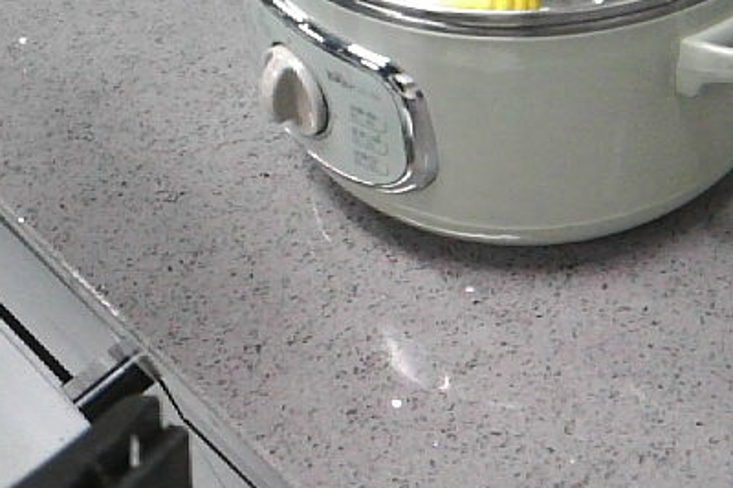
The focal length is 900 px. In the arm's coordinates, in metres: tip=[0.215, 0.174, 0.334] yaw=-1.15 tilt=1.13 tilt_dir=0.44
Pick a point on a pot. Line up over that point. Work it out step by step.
Pot: pixel (557, 138)
Where the gripper would land: below the picture
Gap right in the picture ≈ 0.033 m
Gap up in the picture ≈ 0.197 m
Picture right, in the arm's axes = (cos(yaw), sin(yaw)) = (cos(-1.15), sin(-1.15)) = (0.408, -0.913)
Picture up, in the arm's axes = (-sin(yaw), cos(yaw)) = (0.913, 0.408)
Move = gap right × picture right + gap up × picture up = 0.033 × (0.408, -0.913) + 0.197 × (0.913, 0.408) = (0.193, 0.050) m
New position = tip + move = (0.215, 0.174) + (0.193, 0.050) = (0.408, 0.224) m
Length of the move = √(0.193² + 0.050²) = 0.199 m
Already lined up (within 0.02 m)? 0.199 ≥ 0.02, so no
